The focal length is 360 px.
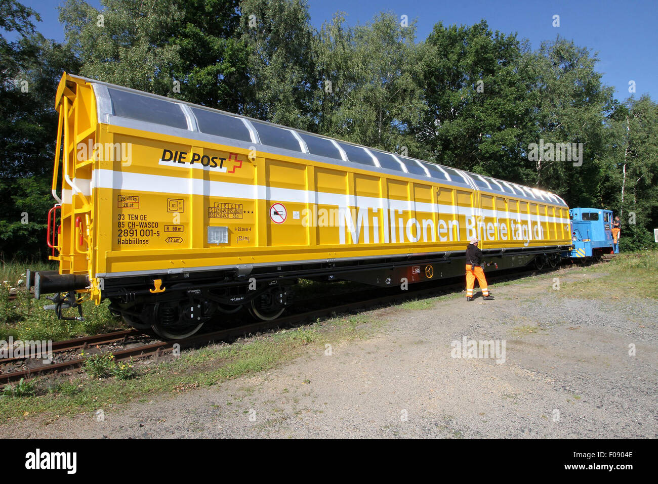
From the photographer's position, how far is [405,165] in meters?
9.73

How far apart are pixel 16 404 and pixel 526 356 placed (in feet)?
21.2

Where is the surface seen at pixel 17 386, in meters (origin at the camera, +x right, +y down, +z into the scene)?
(-3.57, 1.65, 4.13)

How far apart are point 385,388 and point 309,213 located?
3856mm

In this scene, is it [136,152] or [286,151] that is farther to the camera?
[286,151]

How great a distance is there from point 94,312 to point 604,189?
42.8 metres

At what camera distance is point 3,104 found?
1742cm

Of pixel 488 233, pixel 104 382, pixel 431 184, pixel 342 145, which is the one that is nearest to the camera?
pixel 104 382

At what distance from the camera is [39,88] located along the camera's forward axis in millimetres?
19625

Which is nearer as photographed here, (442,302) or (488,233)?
(442,302)

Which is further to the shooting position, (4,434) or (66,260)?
(66,260)

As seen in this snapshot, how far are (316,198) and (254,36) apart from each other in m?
20.2

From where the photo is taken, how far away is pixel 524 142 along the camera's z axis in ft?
92.9

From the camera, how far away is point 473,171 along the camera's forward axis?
27891mm

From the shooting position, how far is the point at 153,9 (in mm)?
19406

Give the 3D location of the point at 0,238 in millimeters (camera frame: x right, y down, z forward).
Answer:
(-12695, -137, 13945)

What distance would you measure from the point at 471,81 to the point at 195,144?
1179 inches

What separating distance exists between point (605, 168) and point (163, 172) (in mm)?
39883

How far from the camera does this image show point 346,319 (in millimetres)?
7781

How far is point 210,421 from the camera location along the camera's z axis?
11.8 ft

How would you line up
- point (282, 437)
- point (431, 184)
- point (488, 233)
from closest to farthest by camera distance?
point (282, 437) → point (431, 184) → point (488, 233)

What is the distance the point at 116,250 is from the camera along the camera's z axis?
4875mm

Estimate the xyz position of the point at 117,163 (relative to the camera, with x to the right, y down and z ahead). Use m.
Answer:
(-2.88, -1.07, 4.89)
